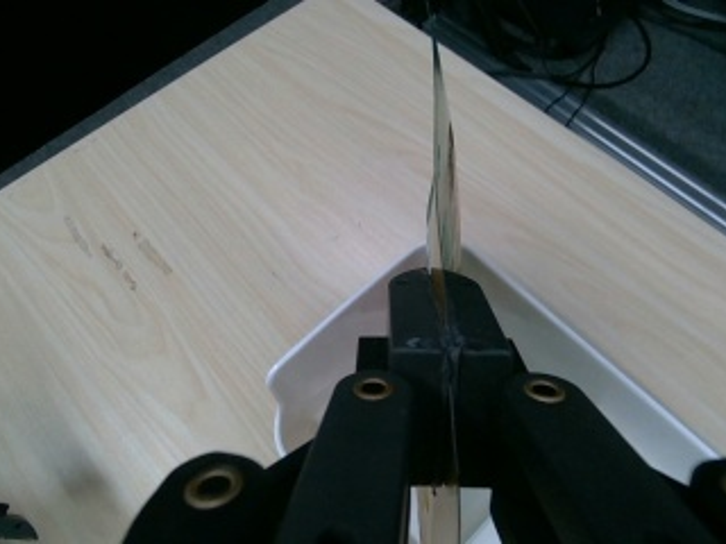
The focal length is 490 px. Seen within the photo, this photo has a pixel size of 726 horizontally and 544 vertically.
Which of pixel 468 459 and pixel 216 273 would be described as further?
pixel 216 273

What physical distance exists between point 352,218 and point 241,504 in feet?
1.077

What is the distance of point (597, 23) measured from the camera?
1.196 m

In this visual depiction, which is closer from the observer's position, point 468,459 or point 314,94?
point 468,459

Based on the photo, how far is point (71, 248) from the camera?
38.5 cm

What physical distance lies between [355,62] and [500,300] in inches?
11.34

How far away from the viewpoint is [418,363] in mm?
78

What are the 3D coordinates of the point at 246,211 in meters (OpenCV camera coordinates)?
(-0.090, -0.047, 0.386)

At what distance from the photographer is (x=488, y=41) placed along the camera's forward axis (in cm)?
127.3

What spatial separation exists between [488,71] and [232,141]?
3.424 feet

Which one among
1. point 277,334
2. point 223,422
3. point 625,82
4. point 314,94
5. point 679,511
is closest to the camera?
point 679,511

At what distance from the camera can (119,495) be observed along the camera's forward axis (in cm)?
30.5

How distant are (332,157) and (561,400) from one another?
0.357 m

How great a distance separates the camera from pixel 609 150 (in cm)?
114.3

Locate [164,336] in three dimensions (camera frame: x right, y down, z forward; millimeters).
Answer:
(-138, 45, 347)

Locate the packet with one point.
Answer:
(443, 182)

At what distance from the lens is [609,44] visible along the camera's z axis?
4.216ft

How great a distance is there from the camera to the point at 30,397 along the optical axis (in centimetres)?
33.7
